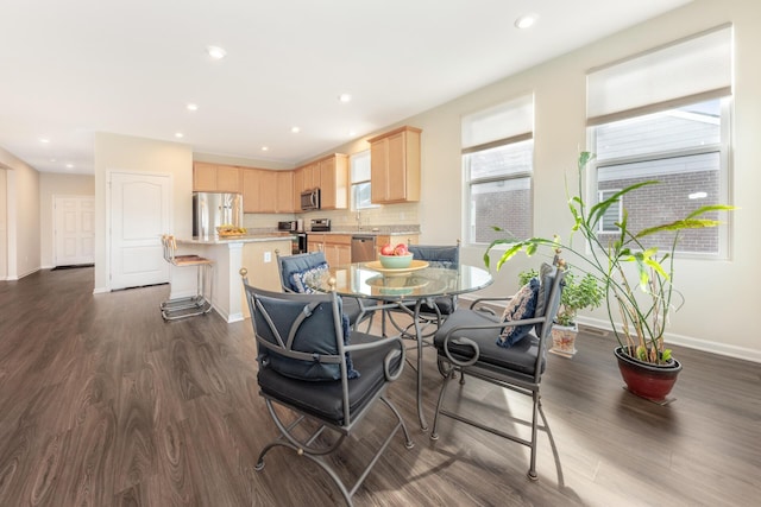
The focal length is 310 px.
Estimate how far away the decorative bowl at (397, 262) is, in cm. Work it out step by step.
Edge pixels: (379, 260), (412, 259)
Actual size ≈ 22.9 cm
Size in the image = √((412 - 379)² + (260 - 259)²) = 33 px
Depth = focal length × actual size / size in the image = 310 × 22.9 / 33 = 215.1 cm
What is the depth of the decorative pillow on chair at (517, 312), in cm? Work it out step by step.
Edge pixels: (530, 279), (513, 345)
Actual size ≈ 32.9 cm
Size in the image = √((530 - 513)² + (345 - 279)²) = 68 px
Depth = focal length × actual size / size in the image = 310 × 32.9 / 68 = 150.0 cm
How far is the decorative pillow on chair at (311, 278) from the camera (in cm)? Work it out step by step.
Edge pixels: (290, 278), (326, 278)
Actual size ≈ 24.4 cm
Size in the image = 326 - 290 = 36 px
Depth = focal length × actual size / size in the image = 310 × 24.4 / 36 = 210.1 cm
